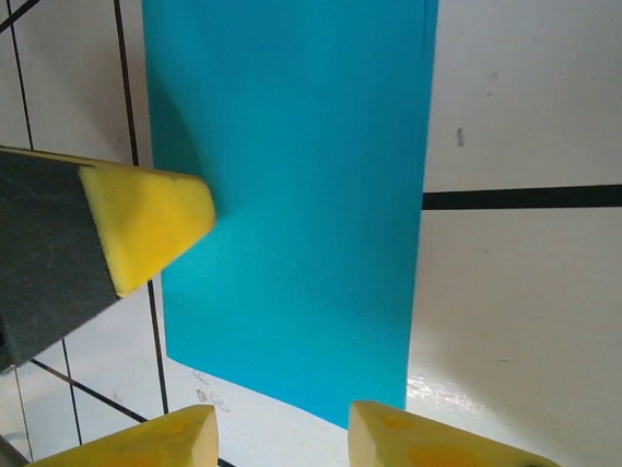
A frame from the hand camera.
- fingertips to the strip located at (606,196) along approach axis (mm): 7
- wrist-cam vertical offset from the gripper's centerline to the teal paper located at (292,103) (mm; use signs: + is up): 60
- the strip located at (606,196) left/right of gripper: right
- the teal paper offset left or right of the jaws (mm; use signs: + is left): -3
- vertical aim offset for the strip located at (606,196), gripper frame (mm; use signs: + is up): 49
